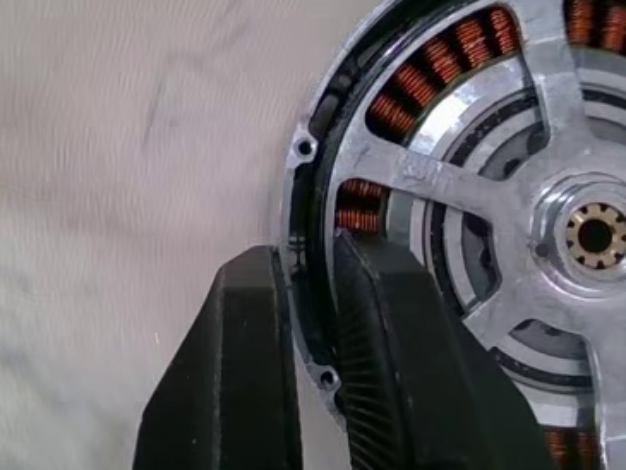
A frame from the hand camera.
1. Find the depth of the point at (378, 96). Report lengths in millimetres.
114 millimetres
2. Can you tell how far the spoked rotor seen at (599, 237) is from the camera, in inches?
4.5 inches
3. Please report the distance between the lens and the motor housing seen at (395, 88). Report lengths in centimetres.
11.5 centimetres
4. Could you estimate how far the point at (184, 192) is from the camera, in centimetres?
11.6 centimetres
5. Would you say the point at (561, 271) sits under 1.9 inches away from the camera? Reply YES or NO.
NO
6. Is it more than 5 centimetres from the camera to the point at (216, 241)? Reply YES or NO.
YES
